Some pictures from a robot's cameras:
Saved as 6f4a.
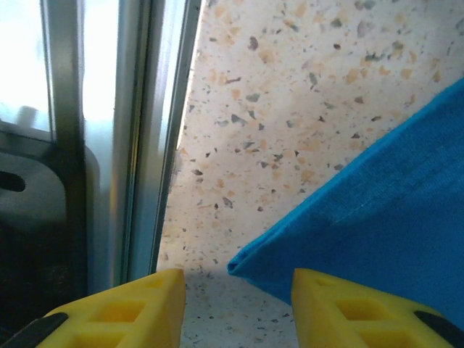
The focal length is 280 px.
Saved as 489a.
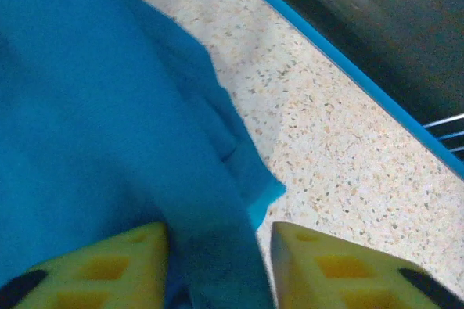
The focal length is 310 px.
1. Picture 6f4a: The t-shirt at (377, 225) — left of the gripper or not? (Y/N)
N.
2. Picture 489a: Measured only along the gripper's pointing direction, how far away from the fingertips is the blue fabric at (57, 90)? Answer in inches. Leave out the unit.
1
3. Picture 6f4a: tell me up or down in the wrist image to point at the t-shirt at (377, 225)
up
